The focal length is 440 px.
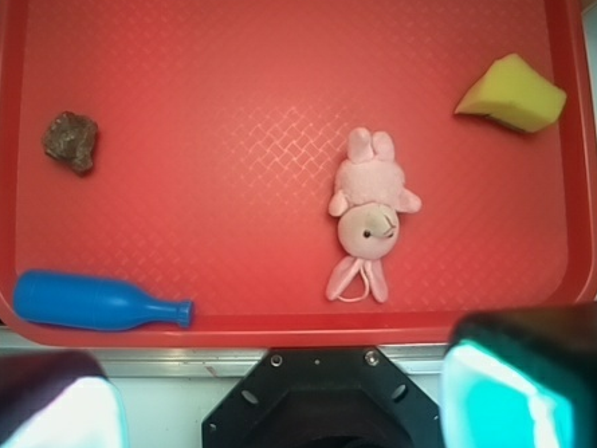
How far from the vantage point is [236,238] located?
0.295m

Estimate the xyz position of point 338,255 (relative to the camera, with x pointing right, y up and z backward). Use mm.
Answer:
(27, -21, -294)

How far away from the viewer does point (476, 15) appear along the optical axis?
31.4 cm

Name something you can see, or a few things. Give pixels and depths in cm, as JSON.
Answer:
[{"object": "blue bottle", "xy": [101, 302], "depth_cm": 26.0}, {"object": "rock", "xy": [73, 142], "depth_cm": 28.3}, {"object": "red tray", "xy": [282, 54], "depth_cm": 30.8}]

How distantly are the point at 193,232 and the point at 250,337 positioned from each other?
0.259 feet

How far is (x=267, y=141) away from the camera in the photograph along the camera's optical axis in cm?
30.2

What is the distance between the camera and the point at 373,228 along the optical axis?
0.277 m

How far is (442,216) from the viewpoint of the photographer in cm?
30.1

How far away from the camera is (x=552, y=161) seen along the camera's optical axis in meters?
0.309

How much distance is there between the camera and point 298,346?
27.3cm

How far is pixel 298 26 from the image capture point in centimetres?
30.9

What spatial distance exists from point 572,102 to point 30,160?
380mm

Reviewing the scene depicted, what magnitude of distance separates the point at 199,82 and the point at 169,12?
0.192ft

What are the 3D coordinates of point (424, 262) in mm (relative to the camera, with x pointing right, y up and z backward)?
(84, -26, -297)

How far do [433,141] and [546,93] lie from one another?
8.0 centimetres
